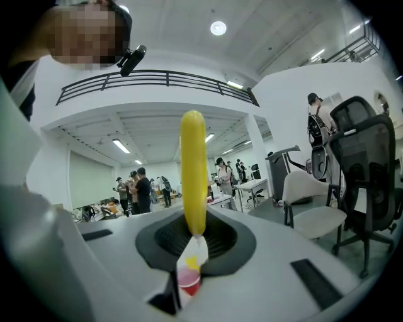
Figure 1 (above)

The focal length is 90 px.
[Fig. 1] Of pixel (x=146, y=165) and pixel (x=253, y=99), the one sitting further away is pixel (x=146, y=165).
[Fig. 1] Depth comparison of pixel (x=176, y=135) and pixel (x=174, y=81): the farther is pixel (x=176, y=135).
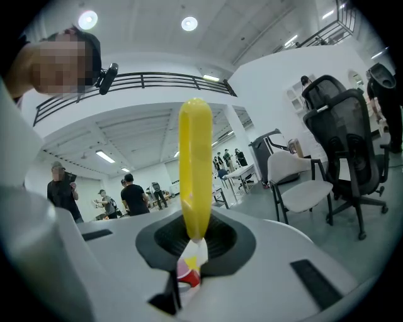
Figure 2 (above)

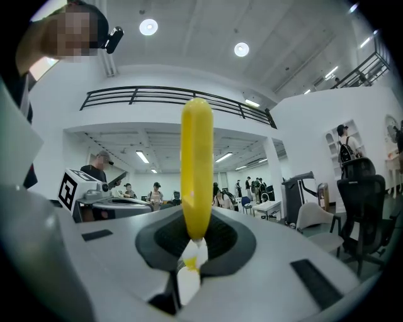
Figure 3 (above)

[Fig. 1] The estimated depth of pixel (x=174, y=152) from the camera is 536 cm.
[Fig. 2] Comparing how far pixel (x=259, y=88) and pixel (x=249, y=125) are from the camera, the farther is pixel (x=249, y=125).
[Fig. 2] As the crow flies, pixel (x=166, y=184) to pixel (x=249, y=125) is 614 cm.
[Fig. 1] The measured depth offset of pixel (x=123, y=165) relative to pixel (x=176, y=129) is 201 cm.
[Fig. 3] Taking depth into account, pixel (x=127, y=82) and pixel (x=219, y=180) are 648 cm apart.
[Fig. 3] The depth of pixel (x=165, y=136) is 253 cm.
